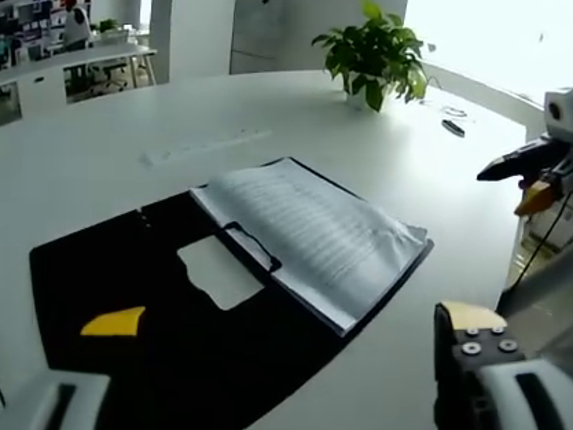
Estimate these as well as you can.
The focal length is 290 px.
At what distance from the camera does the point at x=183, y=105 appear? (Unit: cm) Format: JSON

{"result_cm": 77.1}

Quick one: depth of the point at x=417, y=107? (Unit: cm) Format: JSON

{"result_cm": 106.7}

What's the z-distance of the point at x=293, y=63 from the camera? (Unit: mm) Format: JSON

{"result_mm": 3000}

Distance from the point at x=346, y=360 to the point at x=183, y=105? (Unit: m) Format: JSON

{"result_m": 0.782}

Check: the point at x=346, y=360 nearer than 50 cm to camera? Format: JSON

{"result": true}

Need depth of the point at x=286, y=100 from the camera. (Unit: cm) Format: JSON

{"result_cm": 89.3}

